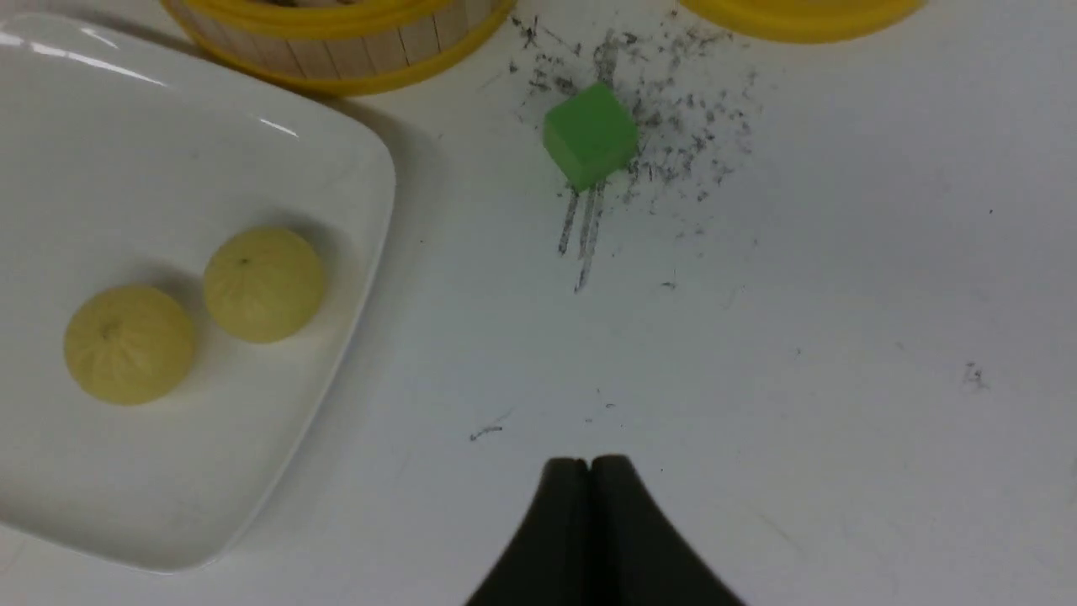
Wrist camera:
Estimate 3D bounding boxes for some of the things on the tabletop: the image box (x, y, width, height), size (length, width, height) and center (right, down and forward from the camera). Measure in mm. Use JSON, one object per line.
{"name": "green cube", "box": [544, 83, 94, 108], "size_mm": [40, 39, 36], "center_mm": [25, -81, 397]}

